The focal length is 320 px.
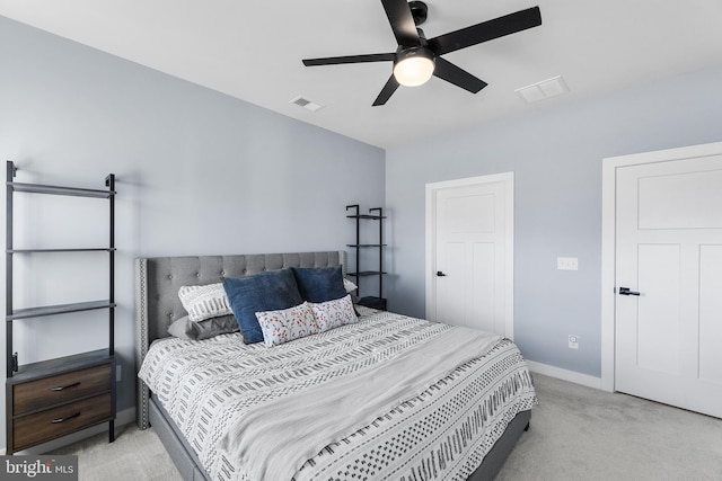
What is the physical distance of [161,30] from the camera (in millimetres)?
2061

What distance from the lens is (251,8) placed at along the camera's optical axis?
1856 mm

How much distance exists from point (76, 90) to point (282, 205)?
68.9 inches

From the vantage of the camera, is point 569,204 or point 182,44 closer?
point 182,44

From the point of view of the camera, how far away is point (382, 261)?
15.1 feet

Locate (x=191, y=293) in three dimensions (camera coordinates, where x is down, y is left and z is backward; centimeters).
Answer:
(40, 129, -244)

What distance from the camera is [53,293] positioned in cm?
211

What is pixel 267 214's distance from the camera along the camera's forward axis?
10.6 ft

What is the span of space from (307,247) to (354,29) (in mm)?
2199

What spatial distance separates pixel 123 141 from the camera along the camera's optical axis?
2.38 meters

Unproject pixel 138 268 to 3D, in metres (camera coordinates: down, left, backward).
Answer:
(0.21, 1.63, -2.34)

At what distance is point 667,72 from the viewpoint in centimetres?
255

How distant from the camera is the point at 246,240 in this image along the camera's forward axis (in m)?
3.07

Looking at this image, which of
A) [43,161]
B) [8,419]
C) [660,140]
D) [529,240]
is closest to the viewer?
[8,419]

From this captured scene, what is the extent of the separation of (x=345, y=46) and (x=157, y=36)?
1241mm

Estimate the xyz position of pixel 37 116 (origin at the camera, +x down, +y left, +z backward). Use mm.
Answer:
(-798, 2078, -2064)

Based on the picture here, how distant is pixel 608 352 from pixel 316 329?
263 centimetres

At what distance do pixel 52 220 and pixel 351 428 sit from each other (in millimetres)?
2352

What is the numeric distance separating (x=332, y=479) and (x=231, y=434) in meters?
0.48

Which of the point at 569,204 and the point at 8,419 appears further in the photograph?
the point at 569,204

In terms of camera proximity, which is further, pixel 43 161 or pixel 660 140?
pixel 660 140

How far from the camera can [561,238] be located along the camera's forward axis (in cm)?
316

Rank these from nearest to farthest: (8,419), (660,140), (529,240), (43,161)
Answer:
(8,419)
(43,161)
(660,140)
(529,240)
